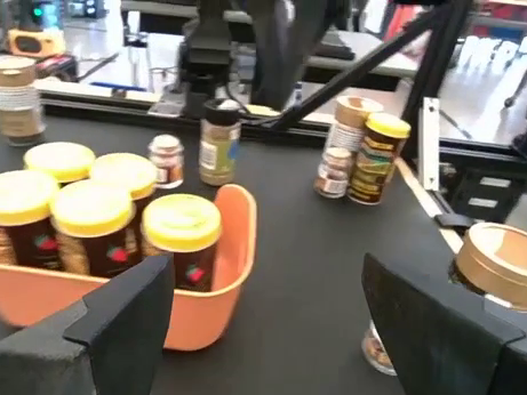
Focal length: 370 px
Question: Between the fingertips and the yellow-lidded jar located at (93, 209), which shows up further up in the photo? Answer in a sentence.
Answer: In the photo, the yellow-lidded jar located at (93, 209) appears further up.

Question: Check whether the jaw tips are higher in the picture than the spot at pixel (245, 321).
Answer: Yes.

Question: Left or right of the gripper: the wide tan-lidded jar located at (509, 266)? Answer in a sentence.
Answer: Aligning the TCP with the wide tan-lidded jar located at (509, 266) requires a shift to the right.

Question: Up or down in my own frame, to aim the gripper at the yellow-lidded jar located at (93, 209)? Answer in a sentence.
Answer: For pointing at the yellow-lidded jar located at (93, 209), the required vertical shift in the gripper's own frame is down.

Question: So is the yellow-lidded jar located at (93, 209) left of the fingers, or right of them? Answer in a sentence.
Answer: To bring the tool in line with the yellow-lidded jar located at (93, 209), nudge it left.

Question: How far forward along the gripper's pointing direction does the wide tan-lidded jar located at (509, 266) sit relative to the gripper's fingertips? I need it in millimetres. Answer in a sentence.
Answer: The fingertips would draw level with the wide tan-lidded jar located at (509, 266) after a forward move of 107 millimetres.

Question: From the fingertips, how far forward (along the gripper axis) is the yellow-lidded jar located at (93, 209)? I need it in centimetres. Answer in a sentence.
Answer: The fingertips would draw level with the yellow-lidded jar located at (93, 209) after a forward move of 12.5 centimetres.

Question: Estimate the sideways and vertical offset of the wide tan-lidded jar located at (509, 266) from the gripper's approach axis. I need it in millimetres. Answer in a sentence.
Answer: To line the gripper up with the wide tan-lidded jar located at (509, 266) in its own frame, it should move 163 millimetres to the right and 56 millimetres down.

